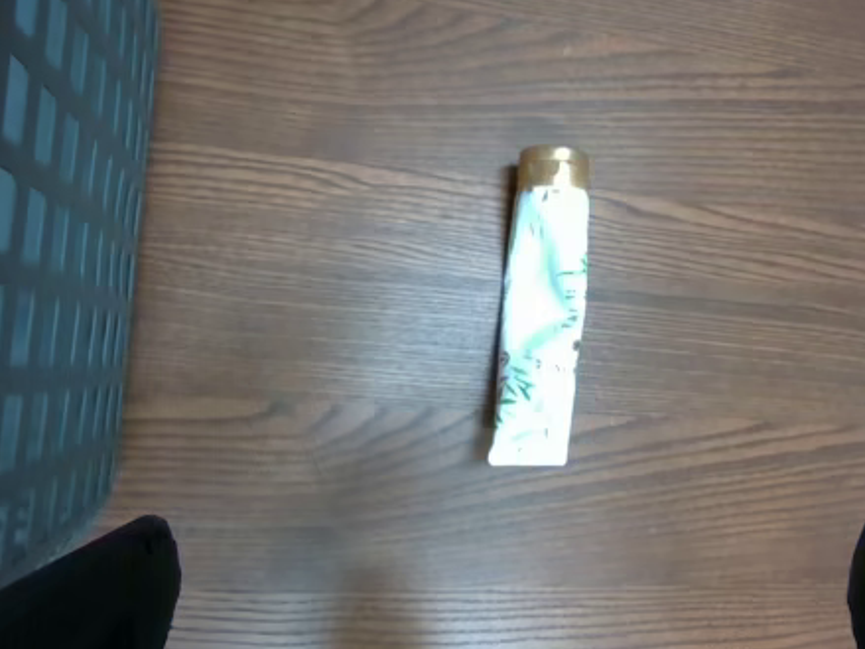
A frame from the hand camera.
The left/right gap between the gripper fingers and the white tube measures 1.1 inches to the right.
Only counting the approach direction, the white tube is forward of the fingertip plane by 12.7 inches.
